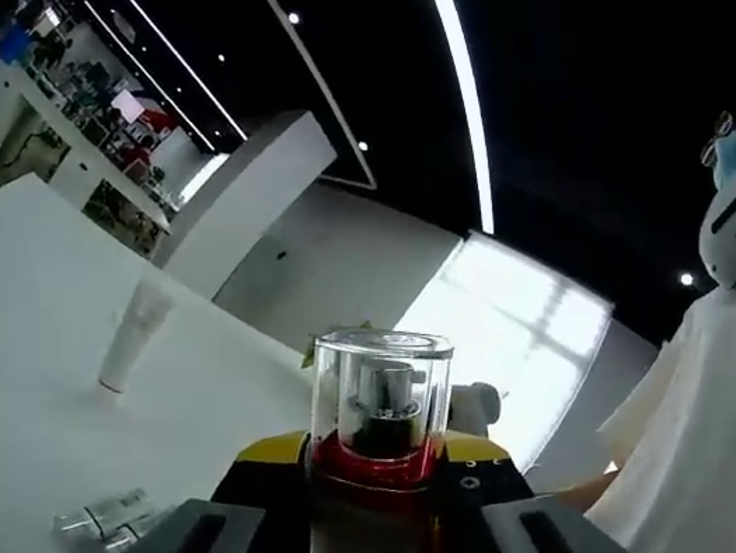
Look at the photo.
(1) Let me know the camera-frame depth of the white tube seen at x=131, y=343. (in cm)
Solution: Its depth is about 27.6 cm.
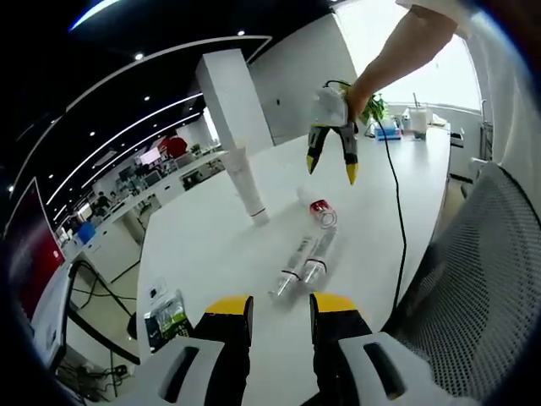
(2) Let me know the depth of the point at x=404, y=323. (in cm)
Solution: Its depth is about 14.0 cm.
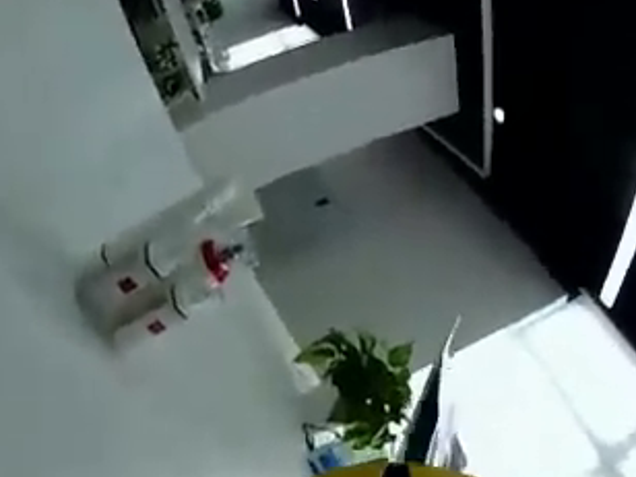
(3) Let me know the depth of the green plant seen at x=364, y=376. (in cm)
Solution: Its depth is about 119.1 cm.
